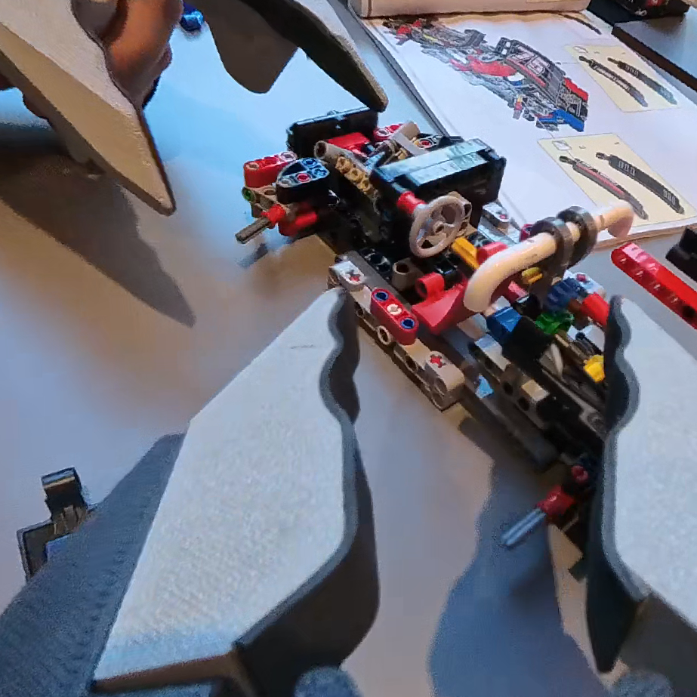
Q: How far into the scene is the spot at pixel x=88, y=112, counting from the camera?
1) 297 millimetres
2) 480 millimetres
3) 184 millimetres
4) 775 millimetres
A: 3
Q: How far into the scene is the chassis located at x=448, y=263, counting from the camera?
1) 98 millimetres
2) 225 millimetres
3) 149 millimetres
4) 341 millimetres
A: 2
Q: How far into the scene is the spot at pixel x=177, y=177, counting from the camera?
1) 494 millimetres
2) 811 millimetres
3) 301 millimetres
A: 3
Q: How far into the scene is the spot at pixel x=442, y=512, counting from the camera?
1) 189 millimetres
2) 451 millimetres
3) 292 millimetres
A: 1
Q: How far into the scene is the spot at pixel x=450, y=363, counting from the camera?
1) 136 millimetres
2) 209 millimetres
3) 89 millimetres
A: 2
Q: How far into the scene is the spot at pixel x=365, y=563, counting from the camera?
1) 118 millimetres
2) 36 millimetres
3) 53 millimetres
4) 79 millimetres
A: 4
